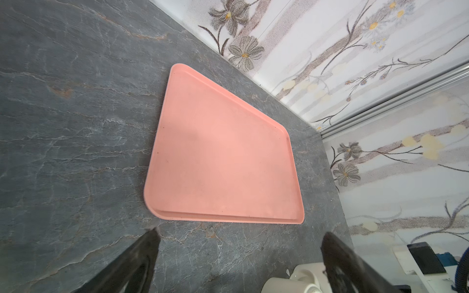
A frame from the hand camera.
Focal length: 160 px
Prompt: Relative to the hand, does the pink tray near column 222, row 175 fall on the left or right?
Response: Left

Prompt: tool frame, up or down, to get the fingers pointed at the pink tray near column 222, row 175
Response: Down

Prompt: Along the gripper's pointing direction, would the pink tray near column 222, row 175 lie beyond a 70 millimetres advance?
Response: Yes

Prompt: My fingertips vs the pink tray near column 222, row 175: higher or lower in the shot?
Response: Lower

